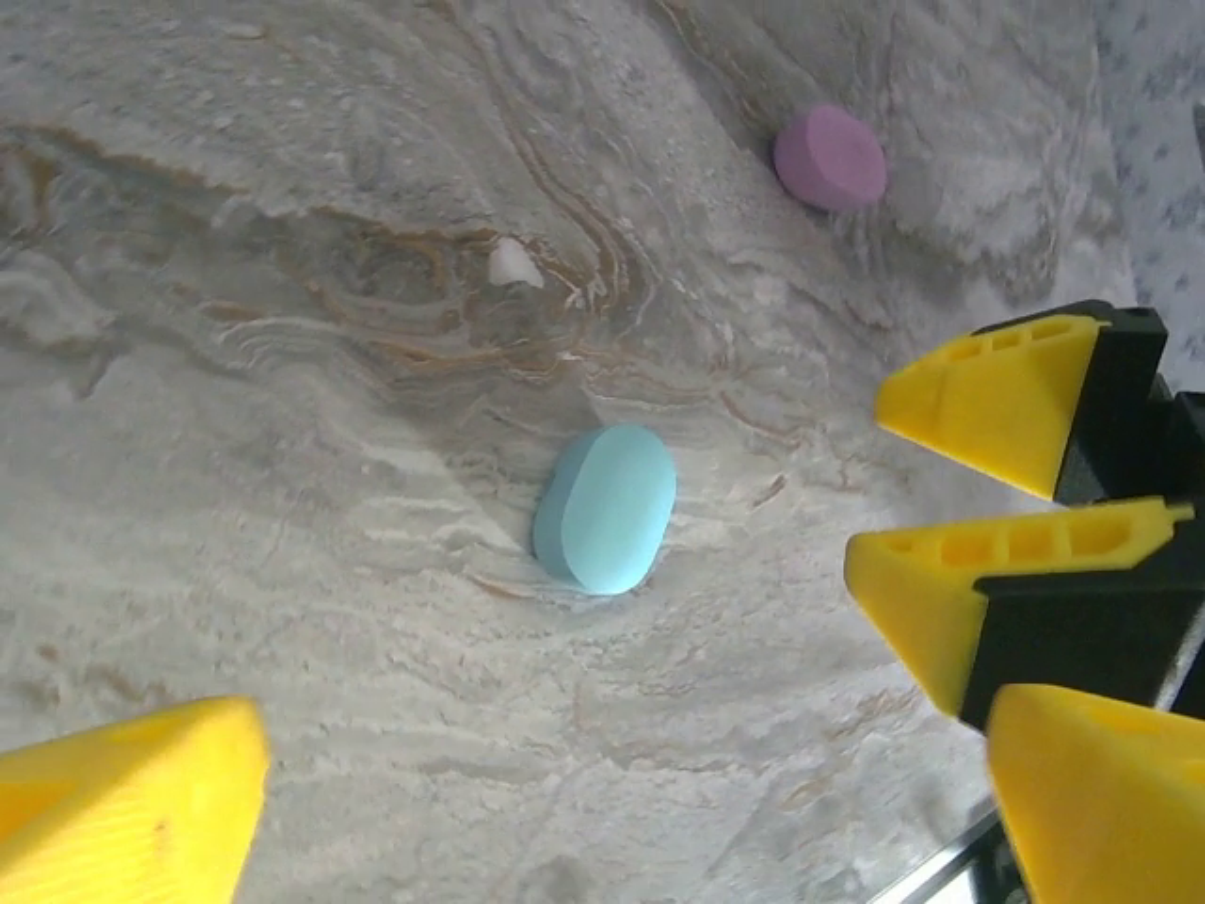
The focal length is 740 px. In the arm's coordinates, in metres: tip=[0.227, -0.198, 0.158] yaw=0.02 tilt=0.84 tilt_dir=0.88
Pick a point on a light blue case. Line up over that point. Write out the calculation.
Light blue case: at (605, 509)
Where the gripper would land: (318, 639)
Offset right in the picture ≈ 0.084 m
Offset up in the picture ≈ 0.040 m
Picture right, in the arm's axes = (cos(yaw), sin(yaw)) = (cos(0.02), sin(0.02)) = (1.000, 0.020)
Picture up, in the arm's axes = (-sin(yaw), cos(yaw)) = (-0.020, 1.000)
Move = offset right * picture right + offset up * picture up = 0.084 * (1.000, 0.020) + 0.040 * (-0.020, 1.000) = (0.083, 0.042) m
Goal = tip + move = (0.227, -0.198) + (0.083, 0.042) = (0.310, -0.156) m
Length of the move = sqrt(0.083^2 + 0.042^2) = 0.093 m
Lined up before moving (within 0.02 m)? 0.093 >= 0.02, so no
